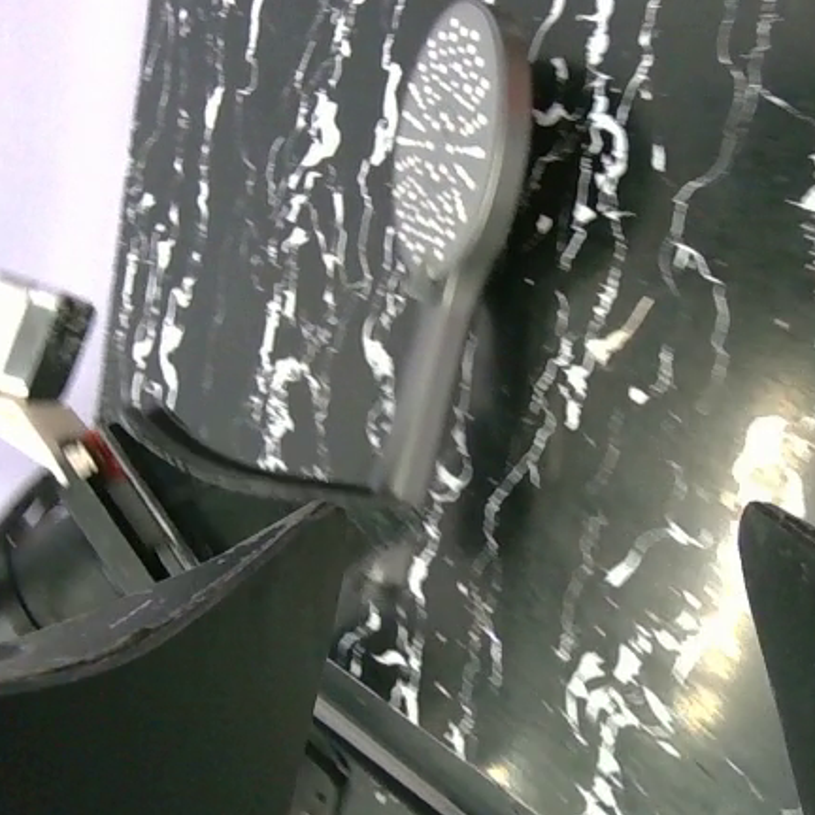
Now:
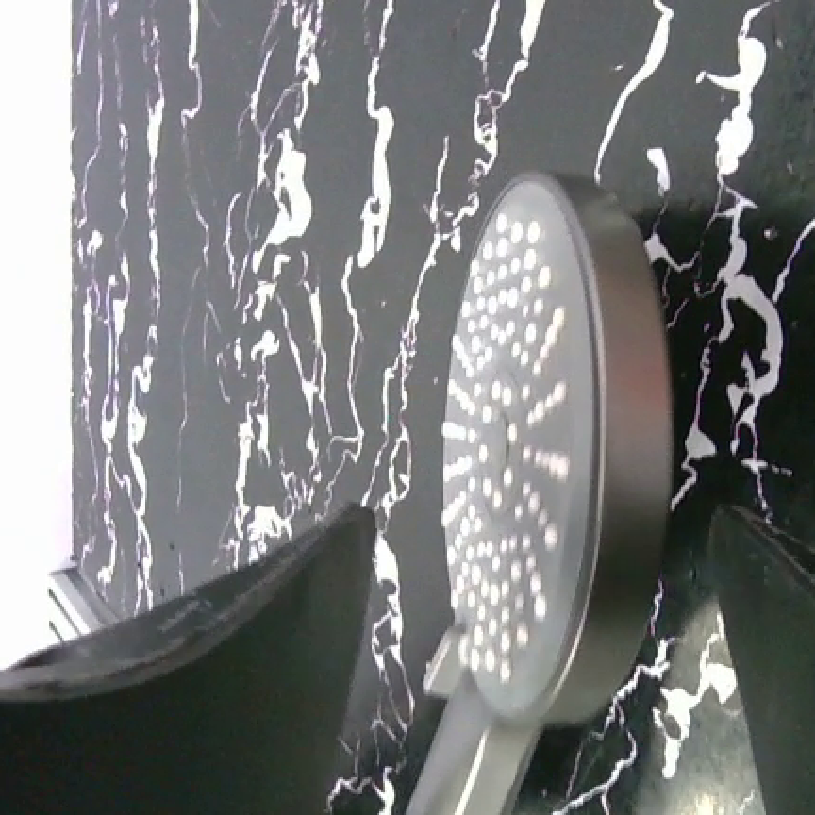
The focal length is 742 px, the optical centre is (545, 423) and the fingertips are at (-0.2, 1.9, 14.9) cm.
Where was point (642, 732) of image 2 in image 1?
[555, 405]
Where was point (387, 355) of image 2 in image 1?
[390, 218]
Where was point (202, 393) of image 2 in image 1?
[237, 290]
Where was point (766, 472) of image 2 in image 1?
[622, 218]
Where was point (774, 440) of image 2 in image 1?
[624, 198]
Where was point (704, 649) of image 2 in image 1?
[587, 334]
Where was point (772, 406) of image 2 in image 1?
[623, 181]
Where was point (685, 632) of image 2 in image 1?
[578, 330]
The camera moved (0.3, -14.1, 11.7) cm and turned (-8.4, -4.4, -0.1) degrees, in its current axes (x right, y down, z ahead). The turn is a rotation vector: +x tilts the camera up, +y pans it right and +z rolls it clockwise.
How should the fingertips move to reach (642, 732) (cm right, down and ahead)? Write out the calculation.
Match in image 1: (555, 405)
Lens distortion: small
With the camera's turn undone = (555, 405) rotated by (8.4, 4.4, 0.1) degrees = (613, 295)
Disparity in y = 295 - 732 = -437 px
Pixels from centre = 295 - 423 = -128 px
Depth = (focal length * move down - pixels from centre * move ahead) / disparity = (742 * (-14.1) - (-128) * 11.7) / (-437) = (-10462.2 - (-1497.6)) / (-437) = -8964.6 / (-437) = 20.5 cm
Right of the camera = (x - centre x) * depth / focal length = (642 - 545) * 20.5 / 742 = 2.7 cm
Down from the camera = (y - centre y) * depth / focal length = (732 - 423) * 20.5 / 742 = 8.5 cm
From the fingertips = (right, down, depth) - fingertips = (2.7, 8.5, 20.5) - (-0.2, 1.9, 14.9) = (2.9, 6.6, 5.6) cm
Between the fingers? no
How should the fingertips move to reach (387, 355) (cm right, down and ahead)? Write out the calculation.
Match in image 1: (390, 218)
Lens distortion: small
With the camera's turn undone = (390, 218) rotated by (8.4, 4.4, 0.1) degrees = (443, 98)
Disparity in y = 98 - 355 = -257 px
Pixels from centre = 98 - 423 = -325 px
Depth = (focal length * move down - pixels from centre * move ahead) / disparity = (742 * (-14.1) - (-325) * 11.7) / (-257) = (-10462.2 - (-3802.5)) / (-257) = -6659.7 / (-257) = 25.9 cm
Right of the camera = (x - centre x) * depth / focal length = (387 - 545) * 25.9 / 742 = -5.5 cm
Down from the camera = (y - centre y) * depth / focal length = (355 - 423) * 25.9 / 742 = -2.4 cm
From the fingertips = (right, down, depth) - fingertips = (-5.5, -2.4, 25.9) - (-0.2, 1.9, 14.9) = (-5.3, -4.3, 11.0) cm
Between the fingers? no
